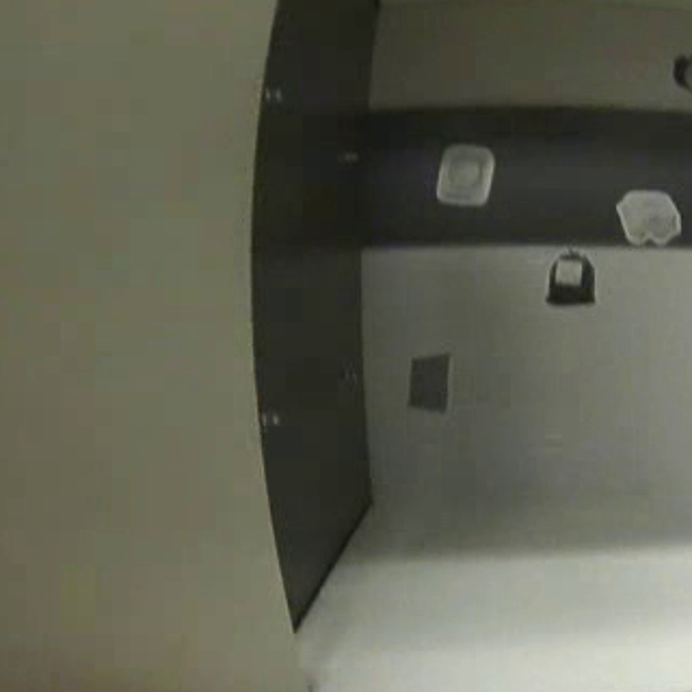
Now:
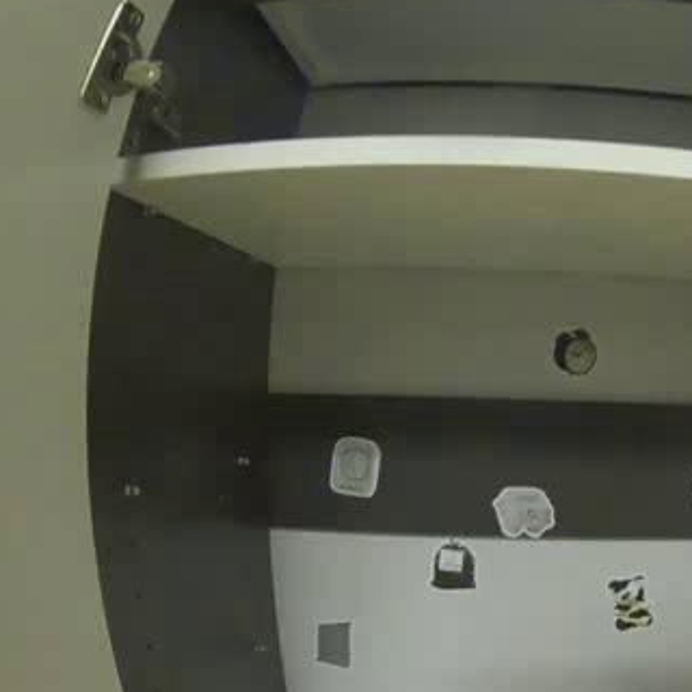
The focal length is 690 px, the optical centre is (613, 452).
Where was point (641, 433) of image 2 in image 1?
out of view
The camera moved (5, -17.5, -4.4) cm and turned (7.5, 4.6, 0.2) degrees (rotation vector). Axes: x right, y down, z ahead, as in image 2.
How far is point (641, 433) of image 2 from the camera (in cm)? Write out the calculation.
Match in image 1: out of view, so can't triangulate
Depth by eye ≈ 52.9 cm
